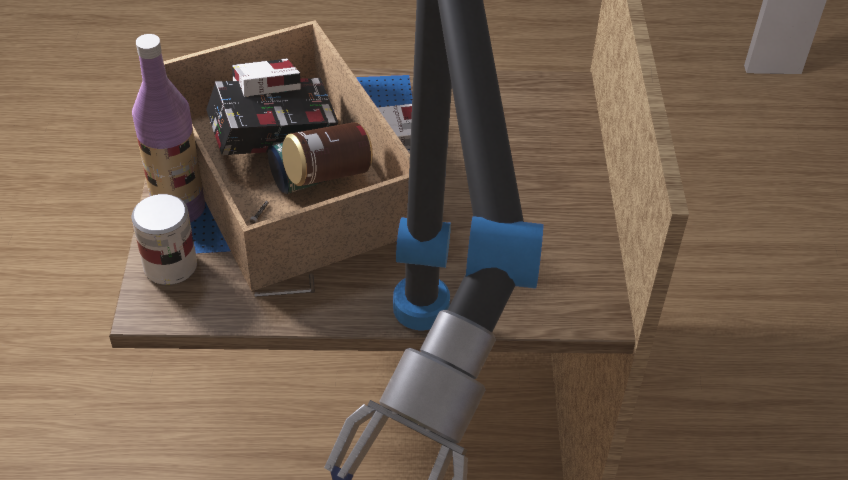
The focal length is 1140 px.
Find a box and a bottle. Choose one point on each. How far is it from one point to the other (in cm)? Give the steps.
Box: at (266, 115), depth ≈ 167.4 cm
Bottle: at (166, 132), depth ≈ 152.3 cm
Gap across the image ≈ 11.9 cm
Depth gap = 167.4 − 152.3 = 15.1 cm
Distance = √(gap across the image² + depth gap²) = √(11.9² + 15.1²) = 19.2 cm
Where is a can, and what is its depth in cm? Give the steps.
Location: (327, 153)
Edges: (283, 161), (371, 145)
Size in the image = √((371 − 283)² + (161 − 145)²) = 89 px
True size ≈ 12.6 cm
Depth = focal length × true size ÷ size in the image = 1140 × 12.6 ÷ 89 = 161.4 cm
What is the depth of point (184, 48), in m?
3.03
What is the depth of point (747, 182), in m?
2.74
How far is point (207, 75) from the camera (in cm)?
176.2
